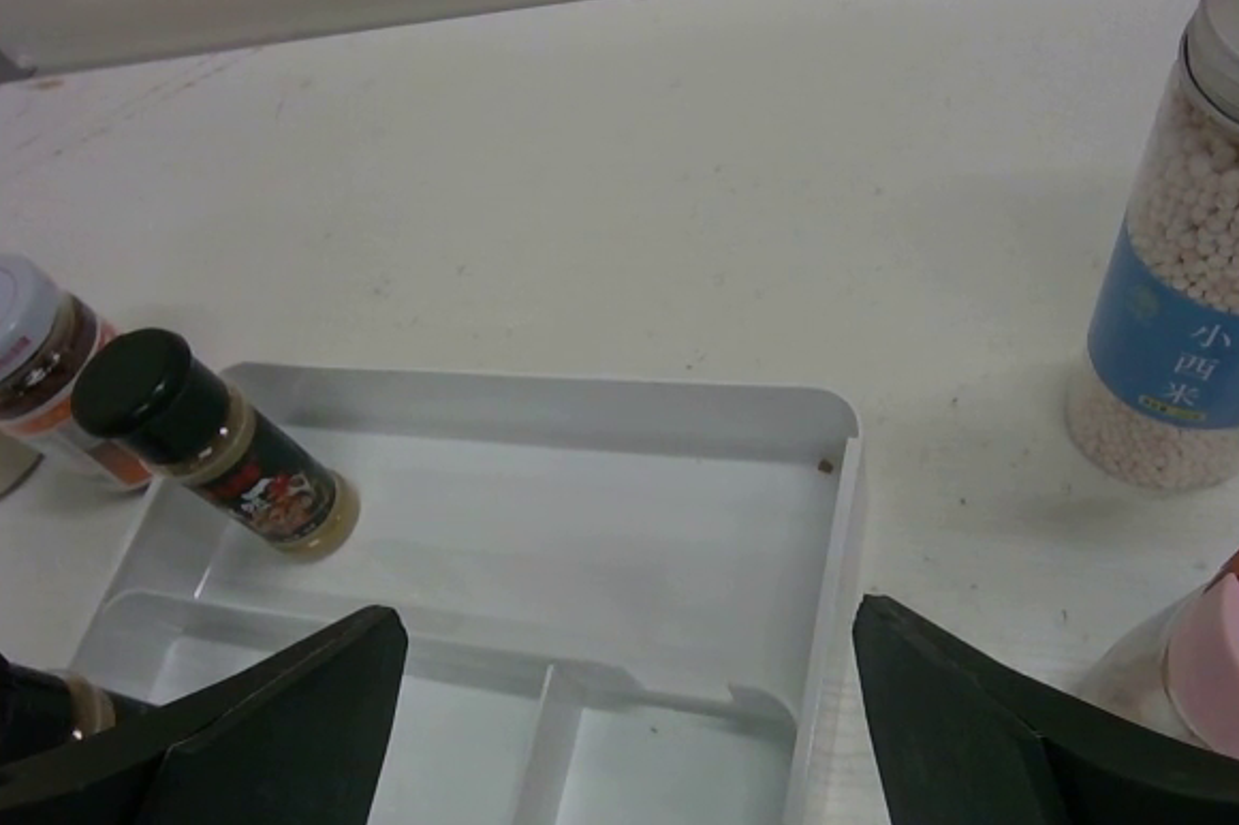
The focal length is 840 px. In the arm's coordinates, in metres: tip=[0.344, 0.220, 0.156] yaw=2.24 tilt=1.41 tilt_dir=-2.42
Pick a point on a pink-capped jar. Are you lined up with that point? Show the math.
Pink-capped jar: pixel (1229, 674)
Where the gripper would land if it went straight down: (753, 780)
Gap right in the image ~ 0.104 m
Gap up in the image ~ -0.009 m, ignoring height (the point only appears above the landing spot because of the viewpoint)
Image right, in the arm's axes = (cos(yaw), sin(yaw)) = (cos(2.24), sin(2.24)) = (-0.620, 0.784)
Image up, in the arm's axes = (-sin(yaw), cos(yaw)) = (-0.784, -0.620)
Move = gap right * image right + gap up * image up = 0.104 * (-0.620, 0.784) + (-0.009) * (-0.784, -0.620) = (-0.057, 0.087) m
Target = tip + move = (0.344, 0.220) + (-0.057, 0.087) = (0.287, 0.307) m
Distance to move = sqrt((-0.057)**2 + 0.087**2) = 0.104 m
Lined up (within 0.02 m)? 0.104 >= 0.02, so no
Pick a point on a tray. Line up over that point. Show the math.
Tray: pixel (616, 563)
Where the gripper would land if it went straight down: (753, 780)
Gap right in the image ~ -0.044 m
Gap up in the image ~ 0.080 m
Image right, in the arm's axes = (cos(yaw), sin(yaw)) = (cos(2.24), sin(2.24)) = (-0.620, 0.784)
Image up, in the arm's axes = (-sin(yaw), cos(yaw)) = (-0.784, -0.620)
Move = gap right * image right + gap up * image up = -0.044 * (-0.620, 0.784) + 0.080 * (-0.784, -0.620) = (-0.035, -0.084) m
Target = tip + move = (0.344, 0.220) + (-0.035, -0.084) = (0.309, 0.136) m
Distance to move = sqrt((-0.035)**2 + (-0.084)**2) = 0.091 m
Lined up before the move (within 0.02 m)? 0.091 >= 0.02, so no
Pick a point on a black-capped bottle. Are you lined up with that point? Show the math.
Black-capped bottle: pixel (146, 396)
Where the gripper would land if it went straight down: (753, 780)
Gap right in the image ~ -0.160 m
Gap up in the image ~ 0.100 m
Image right, in the arm's axes = (cos(yaw), sin(yaw)) = (cos(2.24), sin(2.24)) = (-0.620, 0.784)
Image up, in the arm's axes = (-sin(yaw), cos(yaw)) = (-0.784, -0.620)
Move = gap right * image right + gap up * image up = -0.160 * (-0.620, 0.784) + 0.100 * (-0.784, -0.620) = (0.021, -0.187) m
Target = tip + move = (0.344, 0.220) + (0.021, -0.187) = (0.365, 0.033) m
Distance to move = sqrt(0.021**2 + (-0.187)**2) = 0.188 m
Lined up (within 0.02 m)? 0.188 >= 0.02, so no
